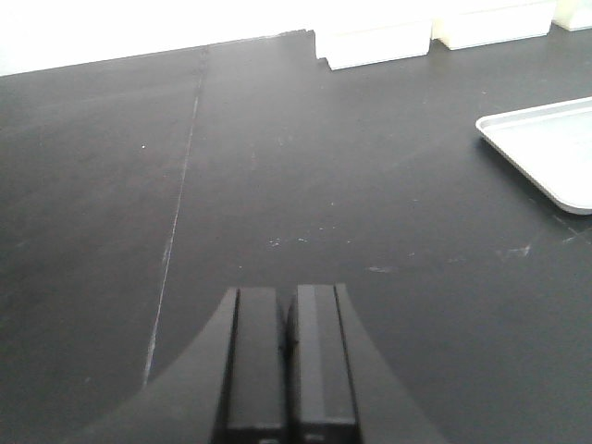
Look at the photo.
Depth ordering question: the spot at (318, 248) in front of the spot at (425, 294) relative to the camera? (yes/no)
no
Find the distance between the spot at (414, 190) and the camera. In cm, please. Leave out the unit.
35.6
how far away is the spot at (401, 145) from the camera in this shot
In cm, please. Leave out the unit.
41.2
